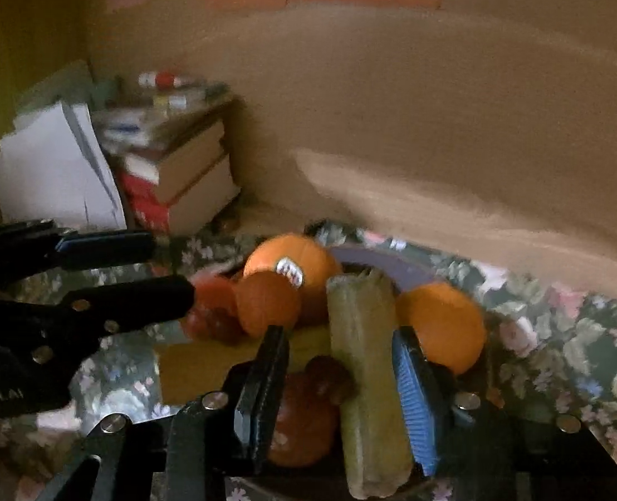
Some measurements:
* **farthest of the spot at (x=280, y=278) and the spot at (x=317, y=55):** the spot at (x=317, y=55)
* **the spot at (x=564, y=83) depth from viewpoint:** 16 centimeters
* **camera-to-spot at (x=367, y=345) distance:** 15 centimeters
